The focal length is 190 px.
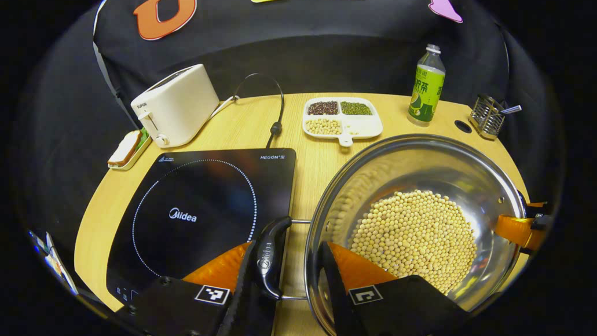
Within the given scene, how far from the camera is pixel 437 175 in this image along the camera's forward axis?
7.45 inches

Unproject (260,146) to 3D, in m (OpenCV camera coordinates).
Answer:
(-0.073, -0.046, 0.346)

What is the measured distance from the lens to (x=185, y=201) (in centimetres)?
21.0

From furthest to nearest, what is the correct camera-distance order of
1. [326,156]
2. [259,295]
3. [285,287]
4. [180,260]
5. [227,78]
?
[227,78]
[326,156]
[285,287]
[180,260]
[259,295]

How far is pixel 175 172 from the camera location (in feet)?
0.823

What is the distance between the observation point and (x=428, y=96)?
272 millimetres

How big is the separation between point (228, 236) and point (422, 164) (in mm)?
240

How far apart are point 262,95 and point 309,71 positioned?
17.3 cm

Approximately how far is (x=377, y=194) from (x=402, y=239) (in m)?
0.067

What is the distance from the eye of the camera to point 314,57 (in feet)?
1.458

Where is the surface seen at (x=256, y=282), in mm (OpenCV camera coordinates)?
(-27, 85, 97)

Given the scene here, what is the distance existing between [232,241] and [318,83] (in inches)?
20.72

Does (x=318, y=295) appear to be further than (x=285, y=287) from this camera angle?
No

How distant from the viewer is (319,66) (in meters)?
0.466

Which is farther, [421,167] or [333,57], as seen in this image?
[333,57]

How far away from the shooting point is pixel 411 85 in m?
0.470

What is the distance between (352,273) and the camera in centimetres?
8.8

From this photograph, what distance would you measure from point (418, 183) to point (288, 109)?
1.128 feet

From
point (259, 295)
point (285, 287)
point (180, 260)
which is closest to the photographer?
point (259, 295)

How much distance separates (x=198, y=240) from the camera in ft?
0.558

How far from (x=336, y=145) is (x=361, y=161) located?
0.168 metres

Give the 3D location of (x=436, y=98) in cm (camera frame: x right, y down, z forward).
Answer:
(27.6, -15.6, 26.8)

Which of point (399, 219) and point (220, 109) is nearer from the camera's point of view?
point (399, 219)
